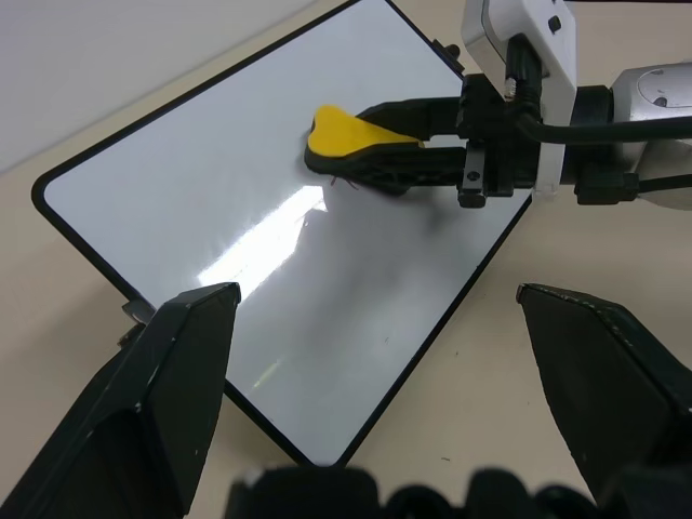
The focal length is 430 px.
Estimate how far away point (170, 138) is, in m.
0.212
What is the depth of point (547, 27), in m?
0.161
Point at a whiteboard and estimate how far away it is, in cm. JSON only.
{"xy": [205, 197], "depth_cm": 21.2}
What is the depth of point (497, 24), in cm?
15.8
